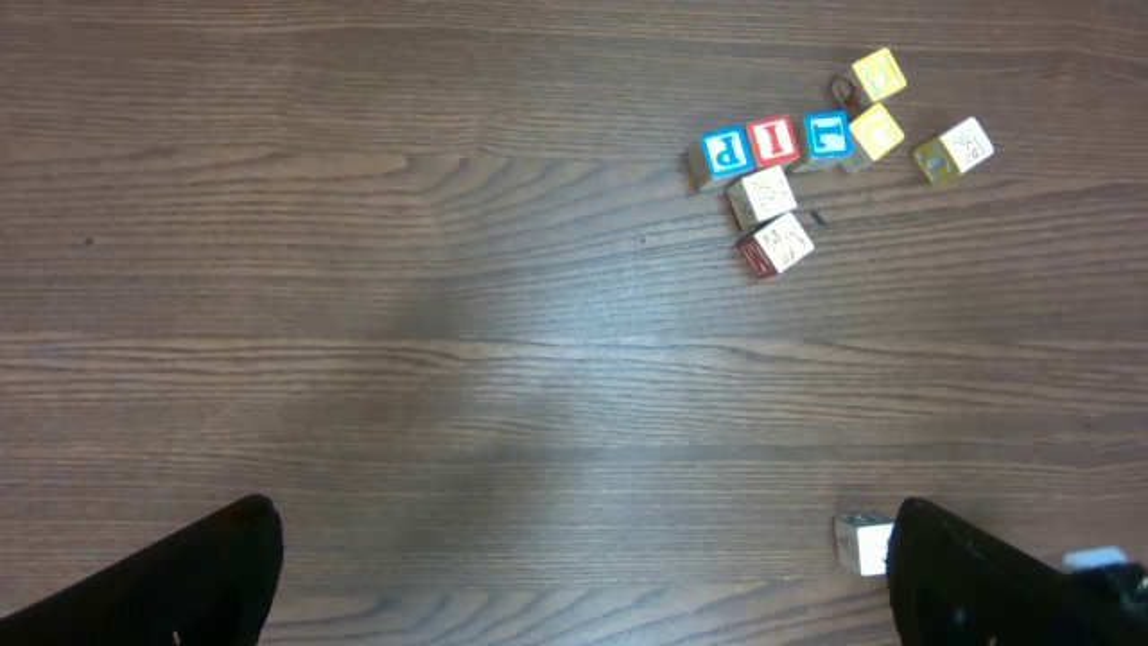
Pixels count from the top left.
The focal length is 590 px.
How far is the yellow cube at (870, 81) from me, looking through this camera?
0.39 metres
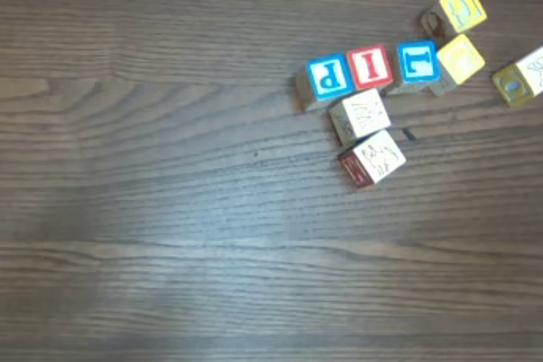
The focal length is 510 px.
How far is the pale wooden block at (361, 117) from me, looking through this camera?
0.38 metres
